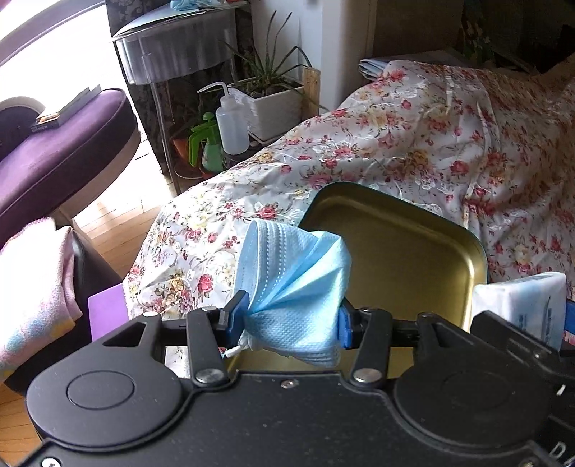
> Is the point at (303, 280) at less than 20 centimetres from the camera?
Yes.
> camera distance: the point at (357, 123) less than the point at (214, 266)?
No.
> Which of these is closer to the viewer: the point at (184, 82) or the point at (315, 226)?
The point at (315, 226).
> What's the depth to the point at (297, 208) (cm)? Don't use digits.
Thirty-one centimetres.
